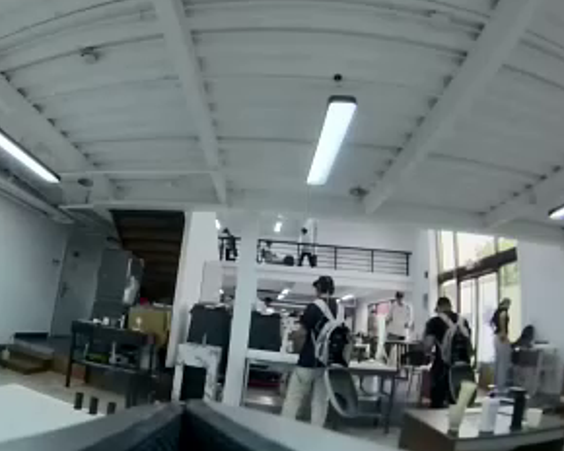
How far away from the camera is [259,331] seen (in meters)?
3.55

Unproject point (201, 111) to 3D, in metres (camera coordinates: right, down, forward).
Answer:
(-0.573, -0.876, 2.122)

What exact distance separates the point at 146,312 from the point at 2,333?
7.788 feet

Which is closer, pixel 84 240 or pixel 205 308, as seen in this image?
pixel 205 308

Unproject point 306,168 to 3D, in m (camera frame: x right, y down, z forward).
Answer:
(0.272, -0.620, 3.284)

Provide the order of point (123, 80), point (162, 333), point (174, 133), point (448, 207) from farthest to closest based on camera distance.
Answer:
point (448, 207) > point (162, 333) > point (174, 133) > point (123, 80)

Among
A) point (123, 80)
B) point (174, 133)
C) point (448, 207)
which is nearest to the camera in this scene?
point (123, 80)

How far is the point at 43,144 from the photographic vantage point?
2431 mm

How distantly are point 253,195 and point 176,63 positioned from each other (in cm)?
227.3

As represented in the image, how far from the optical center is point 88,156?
2938 millimetres

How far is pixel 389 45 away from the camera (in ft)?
5.78

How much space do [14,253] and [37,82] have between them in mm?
2859

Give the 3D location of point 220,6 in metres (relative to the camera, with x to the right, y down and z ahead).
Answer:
(-0.271, -1.256, 1.480)

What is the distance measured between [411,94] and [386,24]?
0.67 metres

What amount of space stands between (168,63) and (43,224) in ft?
12.30

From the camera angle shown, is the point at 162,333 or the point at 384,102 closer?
the point at 384,102

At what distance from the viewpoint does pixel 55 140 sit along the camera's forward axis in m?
2.31

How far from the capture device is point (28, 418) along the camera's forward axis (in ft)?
2.57

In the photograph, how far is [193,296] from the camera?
4218 mm

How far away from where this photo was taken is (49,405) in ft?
3.19

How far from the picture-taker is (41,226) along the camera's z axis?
367.8 centimetres

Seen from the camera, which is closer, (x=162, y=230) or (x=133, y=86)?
(x=133, y=86)

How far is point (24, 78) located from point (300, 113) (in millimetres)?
2300
